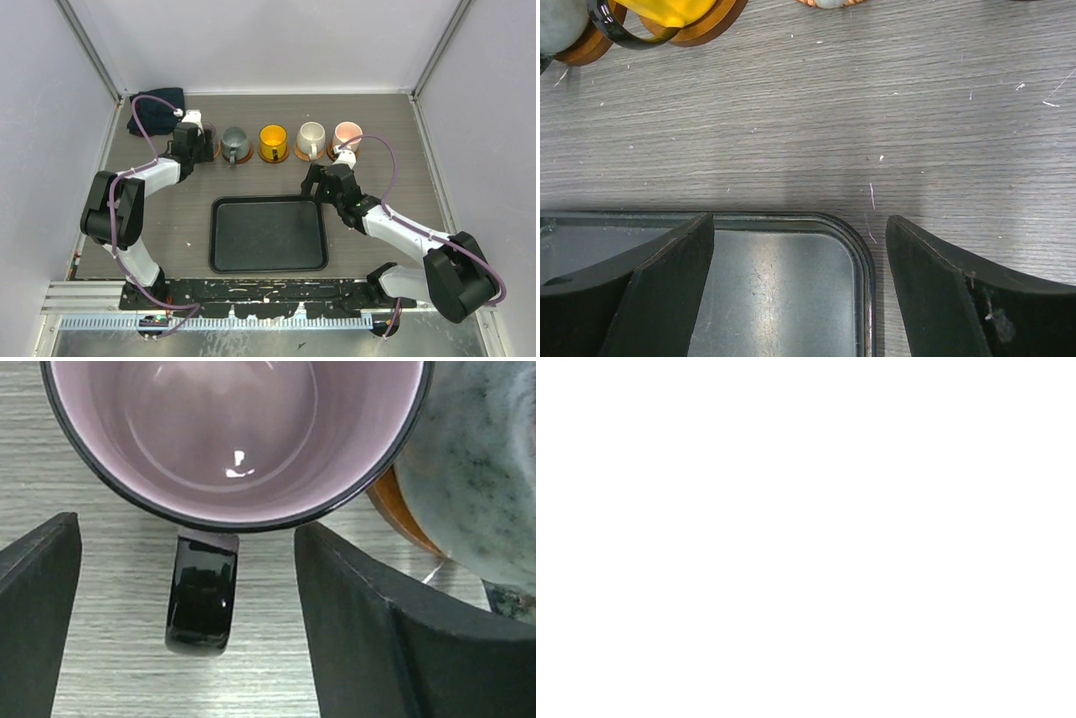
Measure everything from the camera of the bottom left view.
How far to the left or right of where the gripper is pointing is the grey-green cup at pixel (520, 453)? 76 mm to the right
